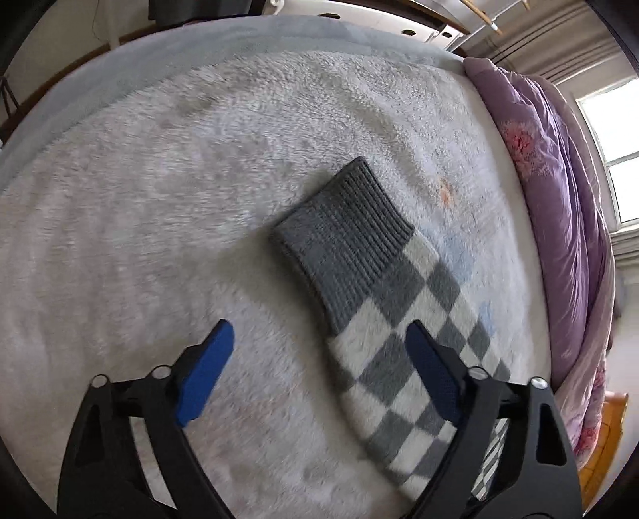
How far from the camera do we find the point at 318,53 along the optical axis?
0.601 feet

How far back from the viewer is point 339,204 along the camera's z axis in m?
0.162

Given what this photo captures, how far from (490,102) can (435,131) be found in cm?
14.3

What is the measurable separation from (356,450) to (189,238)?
20.6 centimetres

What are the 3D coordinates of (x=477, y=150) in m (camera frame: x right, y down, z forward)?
(0.204, -0.139, 0.245)

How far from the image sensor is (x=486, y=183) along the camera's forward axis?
0.801ft

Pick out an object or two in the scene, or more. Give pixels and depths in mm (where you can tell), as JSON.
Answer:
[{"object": "bunched purple duvet", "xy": [559, 208]}, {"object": "fluffy white blanket", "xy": [160, 200], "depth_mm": 127}, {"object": "ribbed grey cuff", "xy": [344, 248], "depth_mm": 159}]

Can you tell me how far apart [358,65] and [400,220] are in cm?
17.9

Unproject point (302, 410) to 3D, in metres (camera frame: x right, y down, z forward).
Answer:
(-0.012, 0.108, 0.150)

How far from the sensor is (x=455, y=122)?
241mm

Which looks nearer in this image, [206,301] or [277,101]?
[206,301]

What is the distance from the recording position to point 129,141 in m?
0.119

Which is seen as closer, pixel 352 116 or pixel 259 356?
pixel 259 356

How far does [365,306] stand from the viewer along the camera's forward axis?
16.2 centimetres

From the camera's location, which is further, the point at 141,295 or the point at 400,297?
the point at 400,297

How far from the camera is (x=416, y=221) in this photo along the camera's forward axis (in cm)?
19.8

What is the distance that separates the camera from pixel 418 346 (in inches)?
4.04
